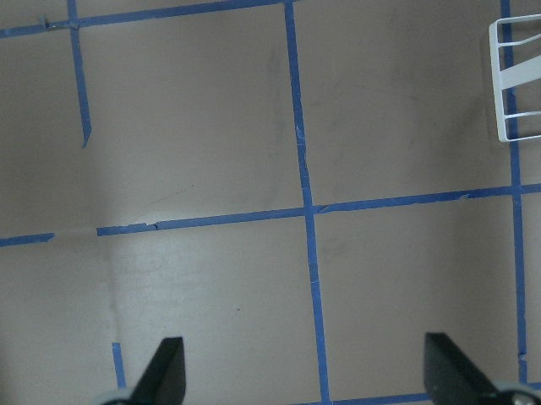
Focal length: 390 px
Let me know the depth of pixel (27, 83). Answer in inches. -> About 18 in
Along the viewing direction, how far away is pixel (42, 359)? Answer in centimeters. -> About 48 cm
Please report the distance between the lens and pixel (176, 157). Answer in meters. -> About 0.45 m
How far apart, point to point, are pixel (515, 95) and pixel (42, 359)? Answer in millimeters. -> About 634 mm
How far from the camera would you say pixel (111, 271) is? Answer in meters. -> About 0.47 m
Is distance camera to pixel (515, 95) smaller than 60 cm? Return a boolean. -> True
